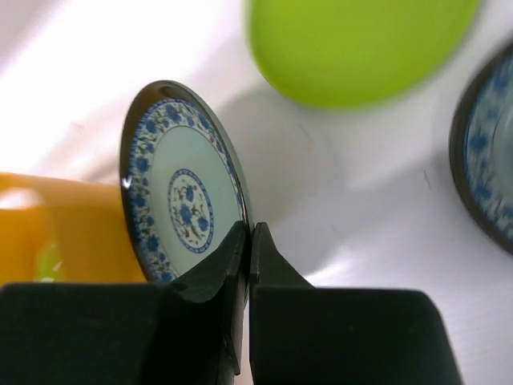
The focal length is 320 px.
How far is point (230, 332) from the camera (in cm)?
6.0
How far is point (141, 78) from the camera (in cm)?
31.9
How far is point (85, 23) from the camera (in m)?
0.36
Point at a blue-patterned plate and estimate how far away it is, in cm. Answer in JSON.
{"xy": [184, 192], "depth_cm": 19.8}
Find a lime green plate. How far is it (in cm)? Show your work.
Location: (326, 52)
Edge pixels: (253, 53), (450, 53)
Size in pixels = 450 − 253 = 197 px
Actual size ≈ 13.8 cm
Depth = focal length × actual size ÷ size in pixels = 320 × 13.8 ÷ 197 = 22.4 cm
